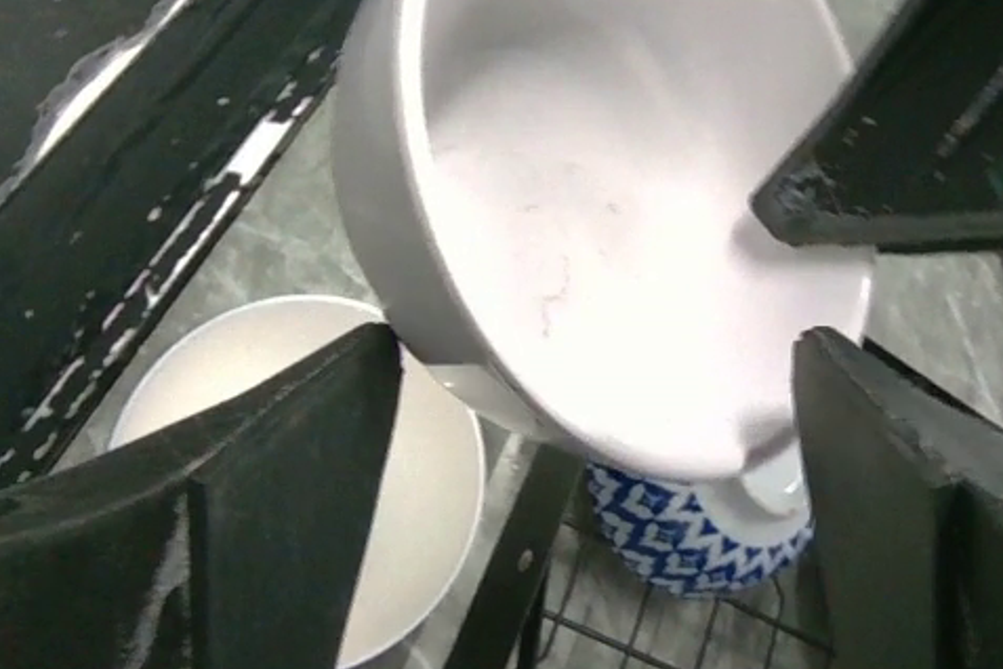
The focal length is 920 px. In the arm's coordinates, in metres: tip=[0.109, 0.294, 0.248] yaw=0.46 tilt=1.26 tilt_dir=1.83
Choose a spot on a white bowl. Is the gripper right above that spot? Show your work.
White bowl: at (598, 62)
Spot straight below the gripper: (543, 370)
Gap right in the picture ≈ 0.009 m
Gap up in the picture ≈ 0.066 m
Picture right, in the arm's axes = (cos(yaw), sin(yaw)) = (cos(0.46), sin(0.46)) = (0.896, 0.444)
Picture up, in the arm's axes = (-sin(yaw), cos(yaw)) = (-0.444, 0.896)
Move = gap right × picture right + gap up × picture up = 0.009 × (0.896, 0.444) + 0.066 × (-0.444, 0.896) = (-0.021, 0.063) m
Goal = tip + move = (0.109, 0.294) + (-0.021, 0.063) = (0.088, 0.357) m
Distance to move = √((-0.021)² + 0.063²) = 0.066 m
Lined up (within 0.02 m)? 0.066 ≥ 0.02, so no
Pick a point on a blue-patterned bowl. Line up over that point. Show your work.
Blue-patterned bowl: at (690, 535)
Spot straight below the gripper: (543, 370)
Gap right in the picture ≈ 0.145 m
Gap up in the picture ≈ -0.025 m
Picture right, in the arm's axes = (cos(yaw), sin(yaw)) = (cos(0.46), sin(0.46)) = (0.896, 0.444)
Picture up, in the arm's axes = (-sin(yaw), cos(yaw)) = (-0.444, 0.896)
Move = gap right × picture right + gap up × picture up = 0.145 × (0.896, 0.444) + (-0.025) × (-0.444, 0.896) = (0.141, 0.042) m
Goal = tip + move = (0.109, 0.294) + (0.141, 0.042) = (0.250, 0.336) m
Distance to move = √(0.141² + 0.042²) = 0.147 m
Lined up before the move (within 0.02 m)? 0.147 ≥ 0.02, so no
